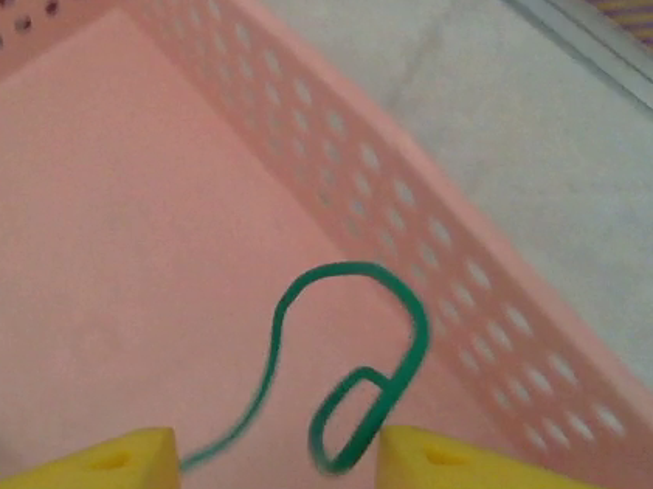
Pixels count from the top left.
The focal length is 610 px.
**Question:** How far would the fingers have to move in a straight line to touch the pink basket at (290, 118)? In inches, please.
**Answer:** 5.1 inches

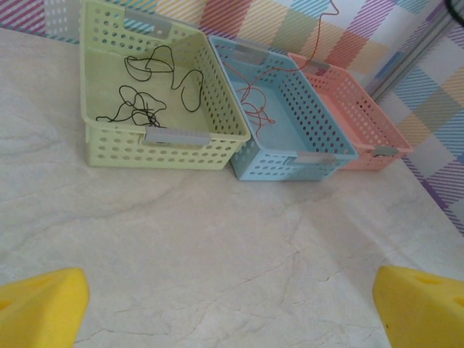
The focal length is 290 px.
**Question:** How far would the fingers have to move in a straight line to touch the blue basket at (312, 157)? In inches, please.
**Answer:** 13.9 inches

